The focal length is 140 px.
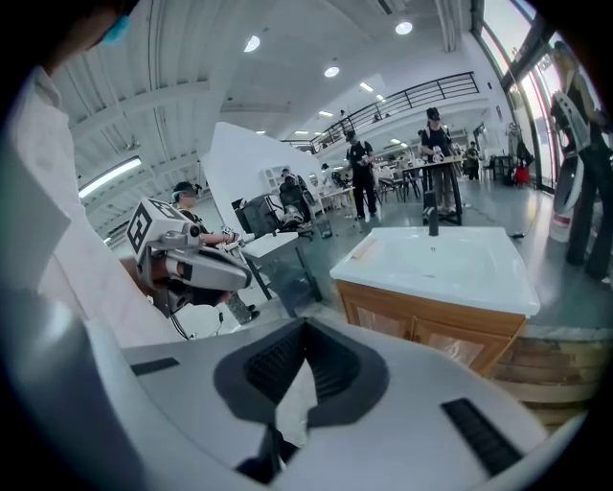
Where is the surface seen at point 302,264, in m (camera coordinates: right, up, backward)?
(-0.054, -0.182, -1.326)

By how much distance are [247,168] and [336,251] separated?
2.982m

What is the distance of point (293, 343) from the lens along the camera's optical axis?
0.086 m

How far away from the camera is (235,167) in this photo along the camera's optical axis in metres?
2.878

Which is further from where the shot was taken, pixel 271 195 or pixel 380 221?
pixel 271 195

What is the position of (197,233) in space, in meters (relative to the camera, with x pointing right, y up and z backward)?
(-0.165, 0.017, -0.185)

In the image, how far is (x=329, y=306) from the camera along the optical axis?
1326mm

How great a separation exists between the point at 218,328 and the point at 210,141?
2968mm

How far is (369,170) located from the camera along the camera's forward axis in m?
2.318

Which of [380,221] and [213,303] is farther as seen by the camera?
[380,221]

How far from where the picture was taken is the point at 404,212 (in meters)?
2.205

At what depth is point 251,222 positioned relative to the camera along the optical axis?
2.759 m

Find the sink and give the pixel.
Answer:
(450, 279)

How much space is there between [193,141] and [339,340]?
139.44 inches

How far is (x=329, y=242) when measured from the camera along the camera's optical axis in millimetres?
2211

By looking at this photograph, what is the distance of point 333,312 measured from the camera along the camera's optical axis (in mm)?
1249

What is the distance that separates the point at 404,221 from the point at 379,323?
199.4 cm

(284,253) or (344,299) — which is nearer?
(344,299)
